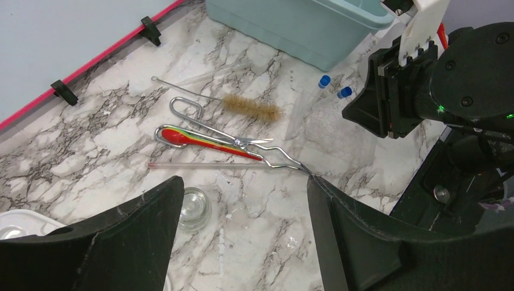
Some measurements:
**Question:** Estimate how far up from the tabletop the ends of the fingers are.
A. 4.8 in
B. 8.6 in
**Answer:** B.

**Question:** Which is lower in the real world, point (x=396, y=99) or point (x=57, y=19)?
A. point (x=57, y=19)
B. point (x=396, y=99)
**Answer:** A.

